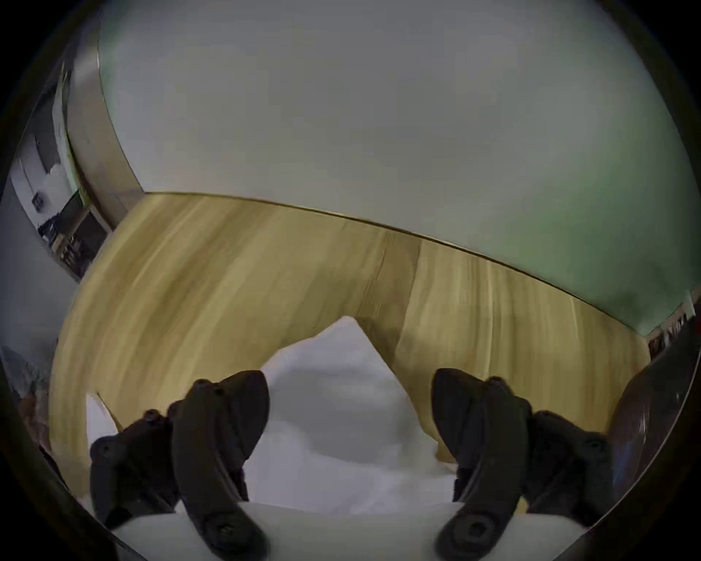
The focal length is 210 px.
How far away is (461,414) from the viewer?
0.069 metres

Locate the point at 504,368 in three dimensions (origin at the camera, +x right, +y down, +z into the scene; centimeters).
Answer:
(12.4, 7.0, 12.7)

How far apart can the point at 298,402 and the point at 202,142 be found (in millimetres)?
304

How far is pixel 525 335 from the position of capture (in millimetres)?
140

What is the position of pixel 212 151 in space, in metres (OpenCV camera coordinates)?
(-0.173, -0.163, 0.190)

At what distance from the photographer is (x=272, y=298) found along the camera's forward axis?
159 millimetres

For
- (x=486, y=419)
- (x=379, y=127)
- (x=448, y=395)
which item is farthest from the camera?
(x=379, y=127)

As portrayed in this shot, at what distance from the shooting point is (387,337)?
0.144m

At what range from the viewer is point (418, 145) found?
134 millimetres

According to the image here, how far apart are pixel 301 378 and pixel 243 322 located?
0.065 metres

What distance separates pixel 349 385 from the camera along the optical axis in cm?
12.0

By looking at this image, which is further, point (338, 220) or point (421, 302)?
point (338, 220)

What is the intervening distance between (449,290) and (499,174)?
4.21 inches

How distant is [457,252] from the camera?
187 millimetres

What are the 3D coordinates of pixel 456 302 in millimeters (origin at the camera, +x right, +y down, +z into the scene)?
(88, 18, 159)

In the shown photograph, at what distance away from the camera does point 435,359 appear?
0.135m

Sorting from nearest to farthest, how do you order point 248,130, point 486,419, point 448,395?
point 486,419
point 448,395
point 248,130

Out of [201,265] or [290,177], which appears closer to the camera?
[201,265]

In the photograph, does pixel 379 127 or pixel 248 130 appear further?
pixel 248 130

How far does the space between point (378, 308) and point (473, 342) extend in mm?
82

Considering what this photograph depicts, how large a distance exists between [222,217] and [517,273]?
1.122ft

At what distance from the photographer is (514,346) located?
13.6 cm
